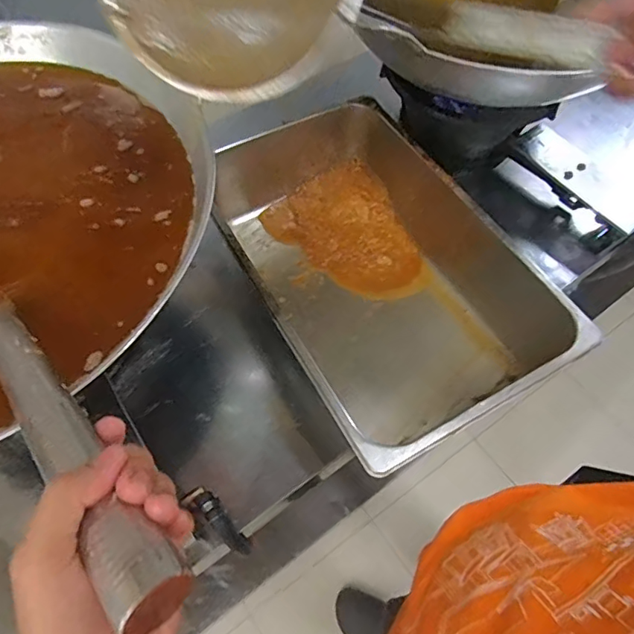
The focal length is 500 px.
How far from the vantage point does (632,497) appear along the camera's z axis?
1.428 feet

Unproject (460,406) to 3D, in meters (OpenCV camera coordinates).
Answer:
(0.196, 0.121, 0.681)

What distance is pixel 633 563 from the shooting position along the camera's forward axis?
0.295 m

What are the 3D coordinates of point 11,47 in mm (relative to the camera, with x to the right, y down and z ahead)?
(-382, -337, 626)

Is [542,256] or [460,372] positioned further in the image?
[542,256]

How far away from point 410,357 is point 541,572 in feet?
1.330

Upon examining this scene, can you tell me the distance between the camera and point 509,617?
31.5cm

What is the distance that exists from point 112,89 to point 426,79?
421mm

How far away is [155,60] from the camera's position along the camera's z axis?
15.33 inches

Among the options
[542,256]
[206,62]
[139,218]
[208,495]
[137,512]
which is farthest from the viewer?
[542,256]

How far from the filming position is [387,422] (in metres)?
0.693

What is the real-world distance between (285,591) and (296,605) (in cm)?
4.4

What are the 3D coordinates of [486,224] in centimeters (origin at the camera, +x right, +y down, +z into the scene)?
(22.9, -12.5, 67.6)

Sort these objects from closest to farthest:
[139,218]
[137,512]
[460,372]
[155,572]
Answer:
[155,572] < [137,512] < [139,218] < [460,372]

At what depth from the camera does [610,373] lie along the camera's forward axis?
1.964m

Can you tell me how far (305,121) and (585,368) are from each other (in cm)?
168.1

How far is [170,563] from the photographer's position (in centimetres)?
20.3

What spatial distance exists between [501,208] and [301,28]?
616 millimetres

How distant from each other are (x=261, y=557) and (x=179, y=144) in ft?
3.559

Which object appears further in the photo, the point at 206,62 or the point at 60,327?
the point at 60,327

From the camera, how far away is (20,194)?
51.8 cm

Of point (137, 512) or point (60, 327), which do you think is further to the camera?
point (60, 327)

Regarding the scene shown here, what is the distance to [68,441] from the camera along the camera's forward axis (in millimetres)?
275
